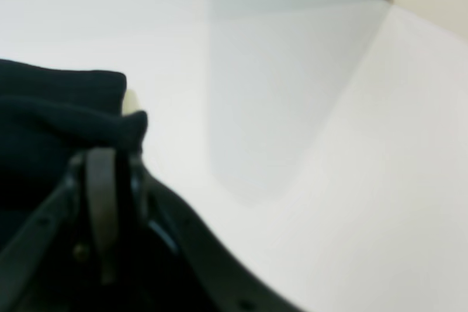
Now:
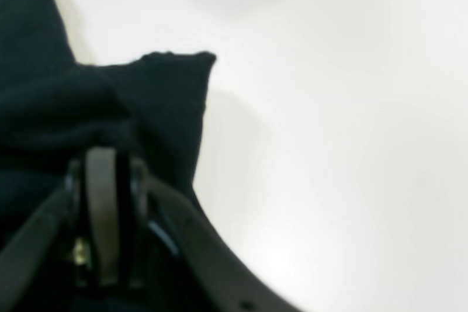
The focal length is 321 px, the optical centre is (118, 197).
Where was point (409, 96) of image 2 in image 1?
[366, 285]
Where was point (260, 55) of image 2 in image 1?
[264, 230]
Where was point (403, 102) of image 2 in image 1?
[361, 289]
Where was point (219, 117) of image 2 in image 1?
hidden
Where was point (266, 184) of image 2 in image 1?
out of view
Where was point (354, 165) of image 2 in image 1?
out of view
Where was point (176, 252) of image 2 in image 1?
on the gripper
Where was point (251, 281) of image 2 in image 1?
on the gripper
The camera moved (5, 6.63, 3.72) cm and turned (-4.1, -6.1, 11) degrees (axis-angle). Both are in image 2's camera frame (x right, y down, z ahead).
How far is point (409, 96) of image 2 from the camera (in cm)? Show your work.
Same point in image 1: (366, 285)
Lens distortion: too large to triangulate
Estimated depth ≈ 17.6 cm
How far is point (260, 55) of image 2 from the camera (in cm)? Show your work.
Same point in image 1: (264, 230)
Lens distortion: small
With the camera's turn undone = (264, 230) rotated by (4.1, 6.1, -11) degrees = (309, 175)
Disparity in y = 175 − 55 = 120 px
Pixels from centre = 175 − 197 = -22 px
Depth = (focal length × move down − pixels from centre × move ahead) / disparity = (321 × 6.63 − (-22) × 3.72) / 120 = (2128.23 − (-81.84)) / 120 = 2210.07 / 120 = 18.4 cm
